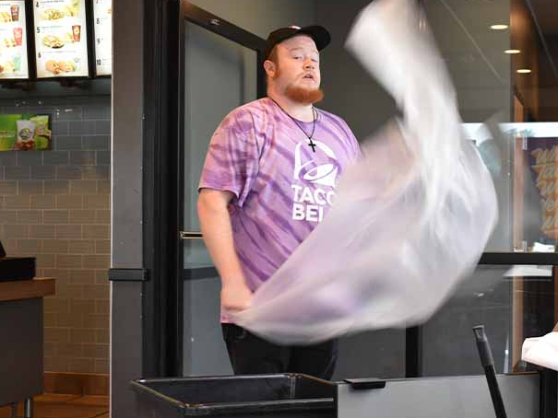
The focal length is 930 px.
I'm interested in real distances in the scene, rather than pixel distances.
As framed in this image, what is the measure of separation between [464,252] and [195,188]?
195cm

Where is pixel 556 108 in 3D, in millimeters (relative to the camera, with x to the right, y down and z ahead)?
(1030, -376, 3414)

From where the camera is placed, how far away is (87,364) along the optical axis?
680 centimetres

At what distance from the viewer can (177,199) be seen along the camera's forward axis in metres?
3.95

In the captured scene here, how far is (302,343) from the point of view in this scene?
2396mm

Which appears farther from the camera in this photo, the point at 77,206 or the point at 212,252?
the point at 77,206

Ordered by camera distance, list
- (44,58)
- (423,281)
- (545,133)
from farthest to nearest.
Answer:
1. (44,58)
2. (545,133)
3. (423,281)

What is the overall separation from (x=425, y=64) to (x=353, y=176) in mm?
518

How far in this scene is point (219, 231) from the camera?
8.50 ft

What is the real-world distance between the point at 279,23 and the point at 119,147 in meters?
0.84

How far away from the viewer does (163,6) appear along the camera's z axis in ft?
12.9

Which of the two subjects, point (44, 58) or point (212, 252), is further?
point (44, 58)

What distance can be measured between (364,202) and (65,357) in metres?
5.07

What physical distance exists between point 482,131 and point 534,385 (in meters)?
1.97

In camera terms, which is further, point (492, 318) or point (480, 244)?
point (492, 318)

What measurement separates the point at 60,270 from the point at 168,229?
3.19 metres

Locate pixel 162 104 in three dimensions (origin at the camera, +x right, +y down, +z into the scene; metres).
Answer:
(-0.48, -0.44, 3.93)

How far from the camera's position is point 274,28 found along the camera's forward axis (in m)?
3.92

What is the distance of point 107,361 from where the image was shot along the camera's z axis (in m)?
6.67

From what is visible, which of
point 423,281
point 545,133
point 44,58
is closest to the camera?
point 423,281

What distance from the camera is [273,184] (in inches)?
104

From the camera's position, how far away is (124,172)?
3.90 m

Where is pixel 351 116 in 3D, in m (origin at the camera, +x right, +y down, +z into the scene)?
(0.30, -0.38, 3.84)
